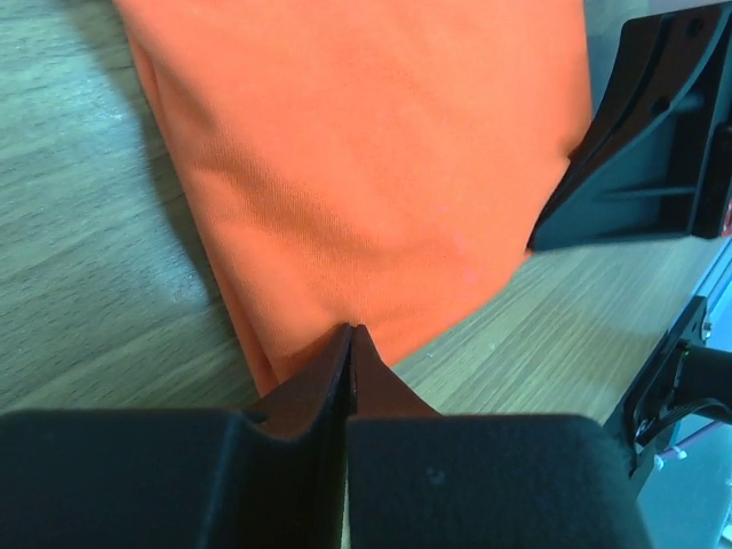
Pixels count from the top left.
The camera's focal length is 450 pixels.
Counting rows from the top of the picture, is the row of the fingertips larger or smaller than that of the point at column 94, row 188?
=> The row number is larger for the fingertips.
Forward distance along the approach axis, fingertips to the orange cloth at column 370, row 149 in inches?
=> 1.7 inches from the fingertips.
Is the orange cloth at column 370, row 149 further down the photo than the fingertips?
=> No.
